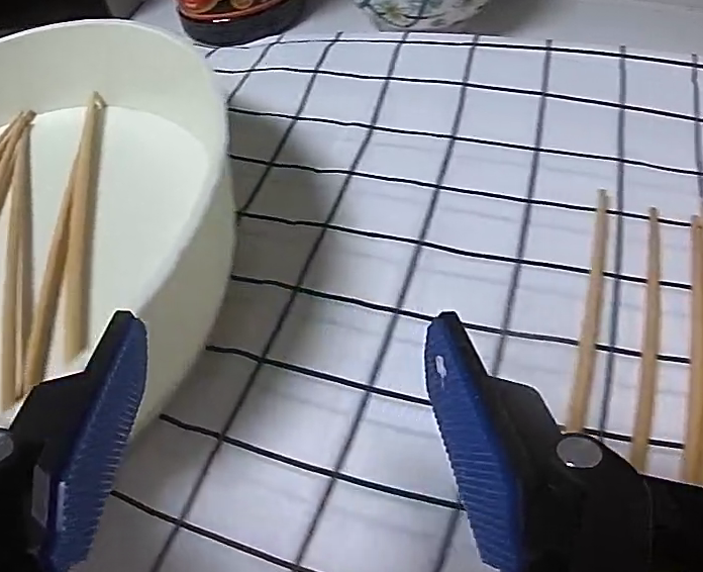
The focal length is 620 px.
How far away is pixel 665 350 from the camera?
0.787 feet

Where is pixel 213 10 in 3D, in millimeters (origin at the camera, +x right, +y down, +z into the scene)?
(-97, -194, 402)

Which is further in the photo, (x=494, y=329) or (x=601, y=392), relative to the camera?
(x=494, y=329)

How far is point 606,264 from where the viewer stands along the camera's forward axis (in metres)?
0.271

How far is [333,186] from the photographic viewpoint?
320mm

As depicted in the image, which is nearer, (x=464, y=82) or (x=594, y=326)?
(x=594, y=326)

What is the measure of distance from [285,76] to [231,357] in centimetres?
19.8

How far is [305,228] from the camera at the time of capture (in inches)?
11.95

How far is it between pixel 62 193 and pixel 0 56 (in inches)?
4.50

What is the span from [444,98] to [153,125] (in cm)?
17.0

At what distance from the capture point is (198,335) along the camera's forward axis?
0.239 metres

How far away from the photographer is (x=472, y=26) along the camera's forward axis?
0.407m

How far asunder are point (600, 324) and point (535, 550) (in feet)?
0.658

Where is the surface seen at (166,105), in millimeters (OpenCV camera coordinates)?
(-102, -99, 323)

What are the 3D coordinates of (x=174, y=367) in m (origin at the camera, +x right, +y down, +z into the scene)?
(-0.066, 0.032, 0.228)

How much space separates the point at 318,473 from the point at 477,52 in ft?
0.858

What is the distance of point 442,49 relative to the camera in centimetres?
36.1

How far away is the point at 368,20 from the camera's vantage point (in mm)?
425

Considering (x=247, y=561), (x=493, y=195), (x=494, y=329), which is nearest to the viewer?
(x=247, y=561)

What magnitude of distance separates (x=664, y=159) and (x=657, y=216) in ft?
0.151

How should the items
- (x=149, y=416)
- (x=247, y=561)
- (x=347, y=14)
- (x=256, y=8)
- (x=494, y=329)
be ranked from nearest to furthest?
(x=247, y=561) → (x=149, y=416) → (x=494, y=329) → (x=256, y=8) → (x=347, y=14)

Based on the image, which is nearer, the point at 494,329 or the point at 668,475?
the point at 668,475

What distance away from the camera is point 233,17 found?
1.333ft
